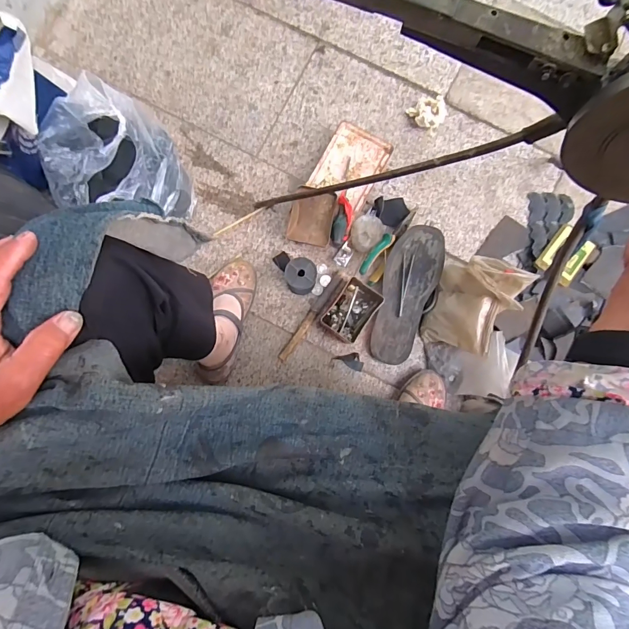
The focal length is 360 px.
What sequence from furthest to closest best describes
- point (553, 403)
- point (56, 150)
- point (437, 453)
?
1. point (56, 150)
2. point (437, 453)
3. point (553, 403)

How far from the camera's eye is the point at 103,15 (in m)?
0.806

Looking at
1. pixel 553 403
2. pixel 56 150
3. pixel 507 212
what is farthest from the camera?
pixel 507 212

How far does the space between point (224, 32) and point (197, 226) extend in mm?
444

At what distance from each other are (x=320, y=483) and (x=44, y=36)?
108.1 centimetres

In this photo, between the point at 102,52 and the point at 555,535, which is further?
the point at 102,52

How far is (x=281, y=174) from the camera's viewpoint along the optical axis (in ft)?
2.562

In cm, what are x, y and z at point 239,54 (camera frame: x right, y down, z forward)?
(-16.6, -57.3, 80.3)

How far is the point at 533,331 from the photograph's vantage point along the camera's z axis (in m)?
0.562

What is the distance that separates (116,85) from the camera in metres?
0.791

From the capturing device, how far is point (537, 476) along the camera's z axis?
0.224m

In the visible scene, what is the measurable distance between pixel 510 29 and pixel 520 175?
577 mm

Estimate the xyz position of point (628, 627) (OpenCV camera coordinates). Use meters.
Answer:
(0.153, 0.152, 0.177)

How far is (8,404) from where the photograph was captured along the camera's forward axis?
255mm

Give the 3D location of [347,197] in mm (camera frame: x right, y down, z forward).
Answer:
(66, -233, 728)

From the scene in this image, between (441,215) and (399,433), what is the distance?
585mm

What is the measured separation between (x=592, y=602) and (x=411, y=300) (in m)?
0.571

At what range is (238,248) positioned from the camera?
765 millimetres

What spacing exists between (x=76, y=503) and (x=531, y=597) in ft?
1.009

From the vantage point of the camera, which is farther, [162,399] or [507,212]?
[507,212]

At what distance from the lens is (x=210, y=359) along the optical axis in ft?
2.111

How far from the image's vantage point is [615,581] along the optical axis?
19.5 cm

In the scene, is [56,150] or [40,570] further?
[56,150]
